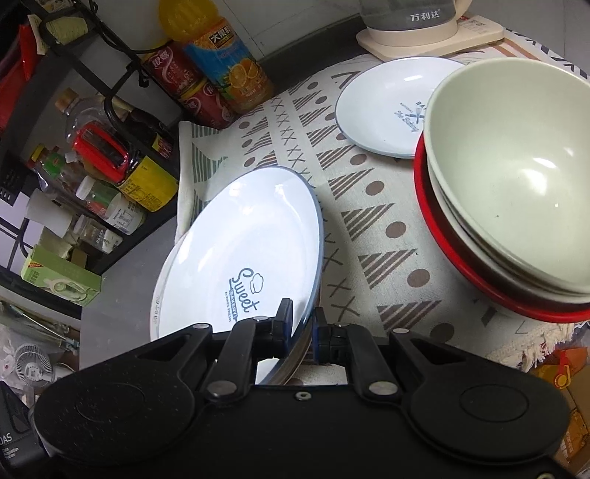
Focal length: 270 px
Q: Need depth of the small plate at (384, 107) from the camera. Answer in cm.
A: Relative to the camera, the small plate at (384, 107) sits at a depth of 27.6 cm.
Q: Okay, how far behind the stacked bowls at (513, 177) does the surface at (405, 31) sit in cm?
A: The front-to-back separation from the stacked bowls at (513, 177) back to the surface at (405, 31) is 10.9 cm.
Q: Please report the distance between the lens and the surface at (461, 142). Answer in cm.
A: The z-distance from the camera to the surface at (461, 142) is 13.9 cm.
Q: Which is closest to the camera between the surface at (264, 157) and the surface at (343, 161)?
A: Between the surface at (264, 157) and the surface at (343, 161), the one more in the foreground is the surface at (343, 161).
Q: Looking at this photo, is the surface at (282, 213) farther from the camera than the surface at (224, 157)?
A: No
